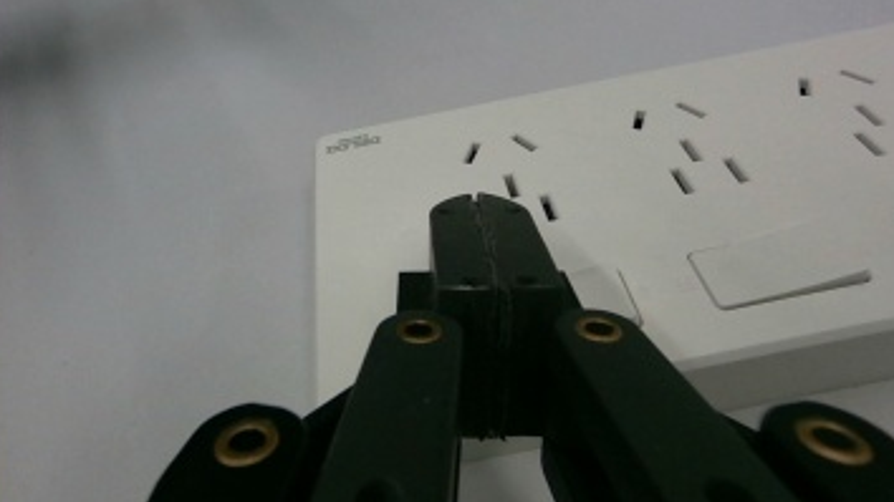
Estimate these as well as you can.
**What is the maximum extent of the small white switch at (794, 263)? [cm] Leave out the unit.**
3.1

